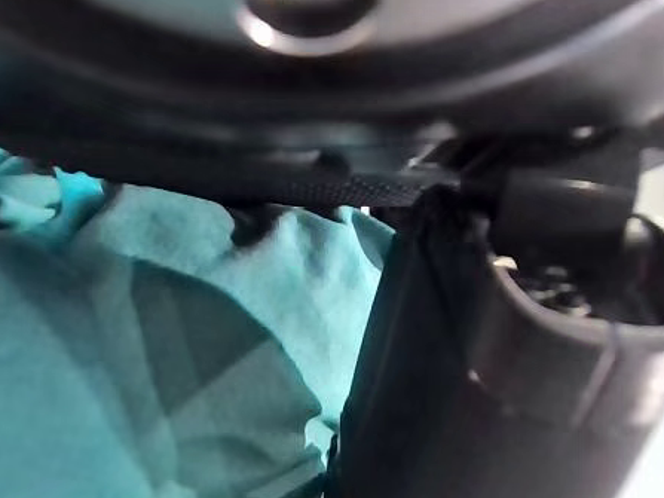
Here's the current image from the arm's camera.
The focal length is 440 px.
Say whether the surface at (64, 372) is located less than 6 cm from the camera that shot this. (yes/no)
no

What's the distance to the surface at (116, 393) from the camera position? A rough figure will do.
8 cm

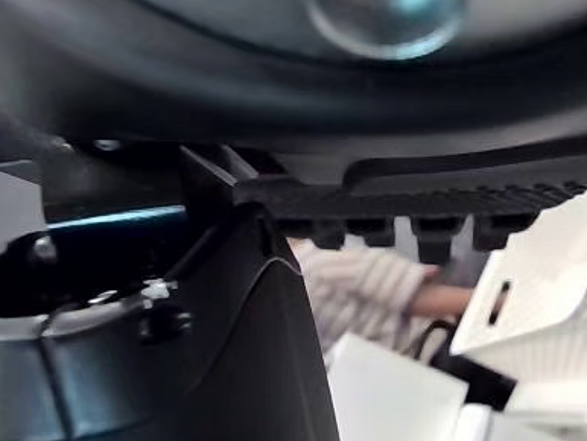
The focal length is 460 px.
Say whether the white baskets @ (578, 309) is located less than 30 cm from the camera that shot this. (yes/no)
no

What's the distance to the surface at (466, 168) from the camera position? A rough figure will do.
6 cm

